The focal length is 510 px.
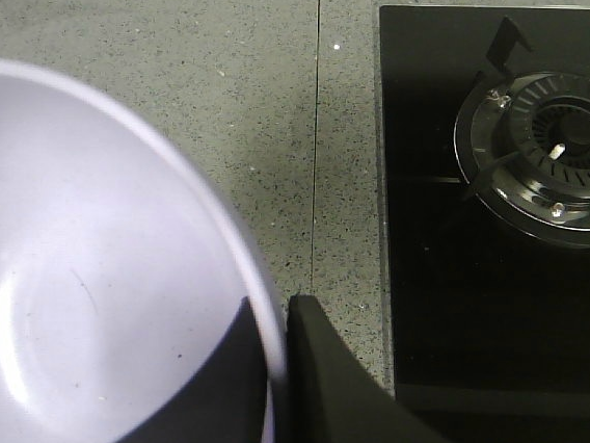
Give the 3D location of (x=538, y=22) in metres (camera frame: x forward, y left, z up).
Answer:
(0.500, -0.235, 0.193)

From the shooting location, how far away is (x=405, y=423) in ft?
0.230

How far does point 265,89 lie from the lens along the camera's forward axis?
466 mm

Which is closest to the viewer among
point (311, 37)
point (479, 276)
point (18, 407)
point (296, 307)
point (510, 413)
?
point (296, 307)

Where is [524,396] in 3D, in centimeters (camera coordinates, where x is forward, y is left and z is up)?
(35.6, -15.4, -11.8)

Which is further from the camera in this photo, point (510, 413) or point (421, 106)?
point (421, 106)

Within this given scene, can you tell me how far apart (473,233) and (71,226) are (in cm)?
32.5

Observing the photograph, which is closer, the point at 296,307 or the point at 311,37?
the point at 296,307

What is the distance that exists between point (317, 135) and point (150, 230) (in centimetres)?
31.0

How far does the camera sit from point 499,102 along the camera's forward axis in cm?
44.9

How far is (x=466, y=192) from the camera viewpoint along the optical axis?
1.324ft

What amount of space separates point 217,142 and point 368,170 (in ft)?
0.431

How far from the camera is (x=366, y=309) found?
378 mm

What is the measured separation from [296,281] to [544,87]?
0.863ft

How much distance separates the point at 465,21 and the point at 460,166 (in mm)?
170

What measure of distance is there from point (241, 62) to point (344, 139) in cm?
12.9

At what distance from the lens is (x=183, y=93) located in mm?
466

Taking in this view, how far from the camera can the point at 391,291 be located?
385 millimetres

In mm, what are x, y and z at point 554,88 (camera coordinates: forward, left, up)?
(432, -215, 111)

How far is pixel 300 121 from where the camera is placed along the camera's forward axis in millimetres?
450

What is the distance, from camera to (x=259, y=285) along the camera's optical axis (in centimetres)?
9.9

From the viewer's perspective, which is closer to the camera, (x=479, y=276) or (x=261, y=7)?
(x=479, y=276)

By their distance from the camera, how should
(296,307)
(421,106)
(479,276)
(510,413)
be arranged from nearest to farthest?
(296,307) < (510,413) < (479,276) < (421,106)
